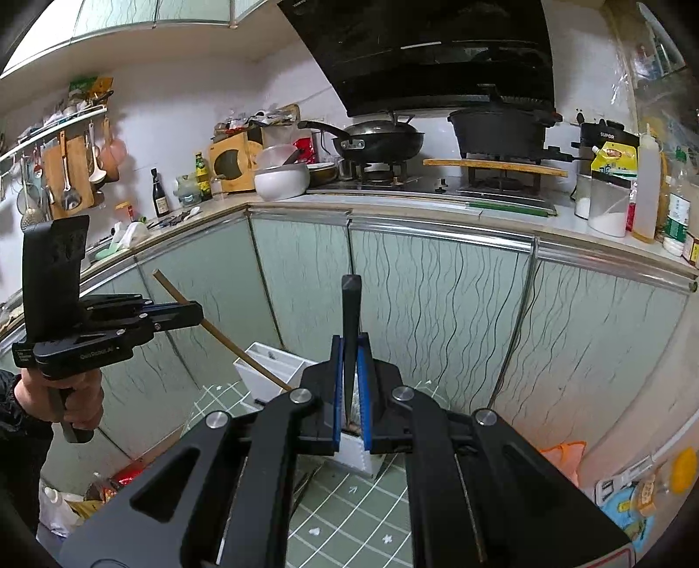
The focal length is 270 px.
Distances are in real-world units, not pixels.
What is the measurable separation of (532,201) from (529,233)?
0.553 ft

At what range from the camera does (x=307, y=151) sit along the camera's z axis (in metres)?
1.14

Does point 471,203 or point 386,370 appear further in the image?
point 471,203

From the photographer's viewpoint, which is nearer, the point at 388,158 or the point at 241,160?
the point at 388,158

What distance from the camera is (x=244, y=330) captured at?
1020 mm

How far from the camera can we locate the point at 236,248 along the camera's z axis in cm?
92.1

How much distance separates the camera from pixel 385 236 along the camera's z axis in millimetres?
627

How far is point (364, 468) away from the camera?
1.067 feet

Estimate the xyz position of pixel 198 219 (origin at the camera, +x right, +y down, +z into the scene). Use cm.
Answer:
(-48.6, -19.4, 77.0)

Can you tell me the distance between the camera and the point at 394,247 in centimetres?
62.4

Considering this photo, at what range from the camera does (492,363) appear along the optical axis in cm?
57.6

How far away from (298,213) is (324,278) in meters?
0.21

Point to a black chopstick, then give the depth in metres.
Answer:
(351, 323), 0.101 metres

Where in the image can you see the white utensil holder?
[260, 380]

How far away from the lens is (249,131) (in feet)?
3.28

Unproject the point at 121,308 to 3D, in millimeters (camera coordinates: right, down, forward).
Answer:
(-194, 25, 170)

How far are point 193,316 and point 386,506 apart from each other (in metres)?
0.39

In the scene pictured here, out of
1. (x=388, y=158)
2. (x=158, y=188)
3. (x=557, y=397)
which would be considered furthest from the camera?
(x=158, y=188)

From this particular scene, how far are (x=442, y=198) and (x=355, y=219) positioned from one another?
0.22m
